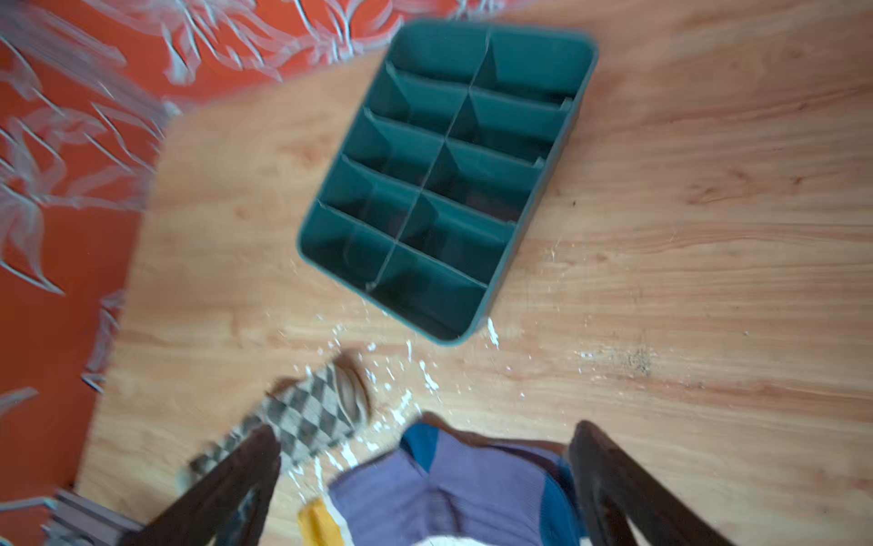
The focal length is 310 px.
- How much approach distance remains between the fingertips and the green compartment tray at (416, 220)? Roughly is fine.
- 27 centimetres
